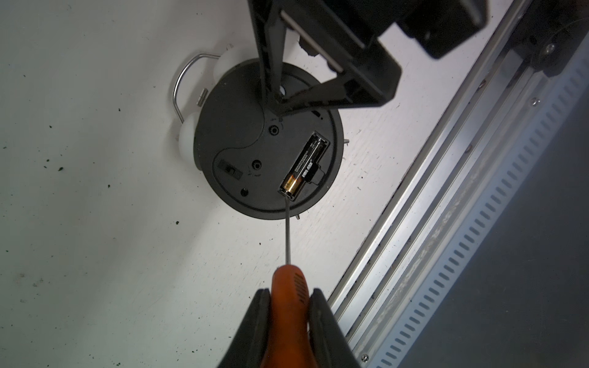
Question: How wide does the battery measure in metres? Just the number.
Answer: 0.019

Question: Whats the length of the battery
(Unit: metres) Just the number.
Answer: 0.055

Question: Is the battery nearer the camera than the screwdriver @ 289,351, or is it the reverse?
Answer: screwdriver

